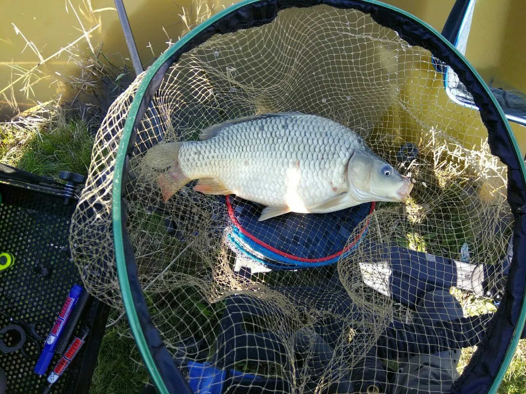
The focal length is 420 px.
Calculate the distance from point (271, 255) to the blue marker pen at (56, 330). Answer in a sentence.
I'd say 0.330 metres.

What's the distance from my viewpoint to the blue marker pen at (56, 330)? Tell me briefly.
Approximately 0.584 metres.

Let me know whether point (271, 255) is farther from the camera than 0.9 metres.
No.

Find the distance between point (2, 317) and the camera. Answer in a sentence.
Its depth is about 0.604 metres.

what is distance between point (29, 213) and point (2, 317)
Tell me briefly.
roughly 0.155 metres

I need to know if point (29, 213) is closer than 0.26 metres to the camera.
No.

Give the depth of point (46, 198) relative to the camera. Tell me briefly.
Looks like 0.646 metres.

